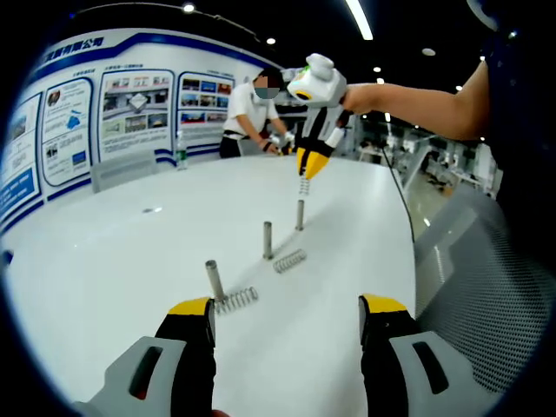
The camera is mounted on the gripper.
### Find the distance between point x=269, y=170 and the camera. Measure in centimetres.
roughly 86.6 cm

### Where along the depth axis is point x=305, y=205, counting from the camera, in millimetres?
roughly 471 mm

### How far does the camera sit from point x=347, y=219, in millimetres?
roughly 405 mm

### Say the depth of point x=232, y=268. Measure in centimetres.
roughly 24.3 cm

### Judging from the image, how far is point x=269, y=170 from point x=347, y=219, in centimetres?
roughly 55.2 cm

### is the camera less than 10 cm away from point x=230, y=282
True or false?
false

